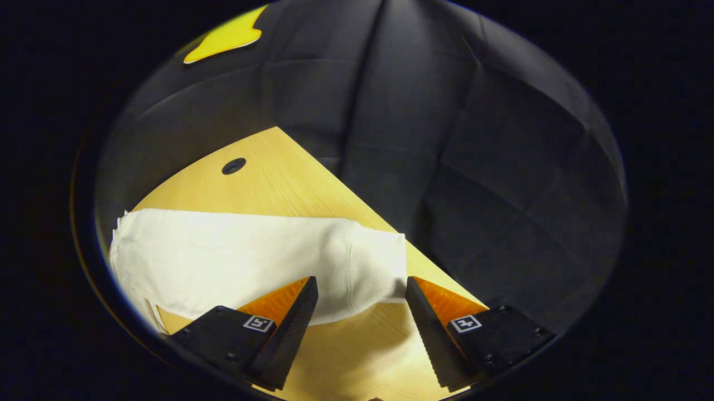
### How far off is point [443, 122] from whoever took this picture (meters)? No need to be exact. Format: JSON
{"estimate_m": 0.36}

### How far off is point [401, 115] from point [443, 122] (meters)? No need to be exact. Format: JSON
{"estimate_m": 0.11}

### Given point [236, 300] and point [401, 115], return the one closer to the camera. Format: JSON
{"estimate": "point [236, 300]"}

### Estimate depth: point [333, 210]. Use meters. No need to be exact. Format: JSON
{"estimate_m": 0.22}

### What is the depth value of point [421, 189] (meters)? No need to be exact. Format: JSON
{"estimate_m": 0.51}

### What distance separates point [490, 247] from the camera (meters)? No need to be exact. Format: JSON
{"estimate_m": 0.41}

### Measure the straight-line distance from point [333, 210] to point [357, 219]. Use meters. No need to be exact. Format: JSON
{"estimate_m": 0.03}

